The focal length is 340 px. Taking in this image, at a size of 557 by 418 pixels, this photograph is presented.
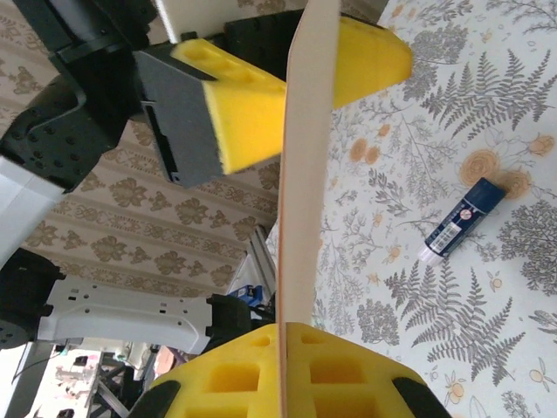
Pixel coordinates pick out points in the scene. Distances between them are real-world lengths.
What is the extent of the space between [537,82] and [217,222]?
2.029 ft

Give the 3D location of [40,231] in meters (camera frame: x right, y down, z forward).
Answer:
(-0.478, 0.045, 0.681)

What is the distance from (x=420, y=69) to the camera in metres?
0.462

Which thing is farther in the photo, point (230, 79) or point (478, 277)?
point (478, 277)

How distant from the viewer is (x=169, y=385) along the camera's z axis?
61mm

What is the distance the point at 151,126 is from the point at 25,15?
13.0 cm

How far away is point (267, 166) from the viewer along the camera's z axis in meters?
0.747

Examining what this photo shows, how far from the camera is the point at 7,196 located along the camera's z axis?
0.264 m

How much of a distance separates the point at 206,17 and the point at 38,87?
547 mm

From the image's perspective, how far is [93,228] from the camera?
27.80 inches

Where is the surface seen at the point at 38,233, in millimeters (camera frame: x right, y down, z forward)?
(-482, 49, 682)

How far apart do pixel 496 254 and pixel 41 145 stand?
14.81 inches

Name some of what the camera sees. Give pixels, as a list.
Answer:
- letter [305,174]

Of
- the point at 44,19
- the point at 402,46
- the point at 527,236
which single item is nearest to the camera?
the point at 402,46

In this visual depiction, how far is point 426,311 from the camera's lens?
346mm

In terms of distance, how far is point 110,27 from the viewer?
20.8cm

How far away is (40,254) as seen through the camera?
0.701m

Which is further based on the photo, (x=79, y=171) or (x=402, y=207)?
(x=402, y=207)
